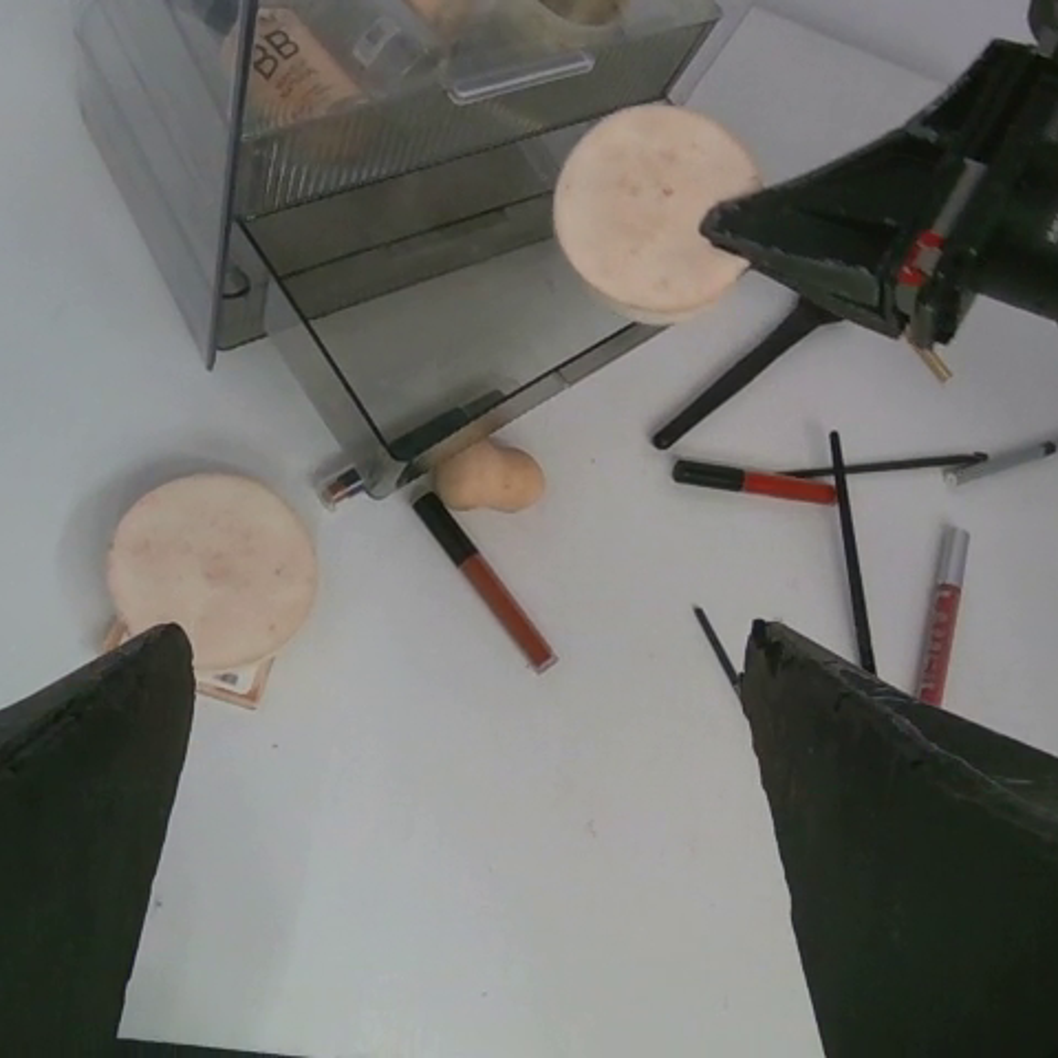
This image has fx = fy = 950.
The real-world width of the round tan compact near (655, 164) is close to 3.4 inches.
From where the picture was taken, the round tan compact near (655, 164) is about 15.1 inches away.
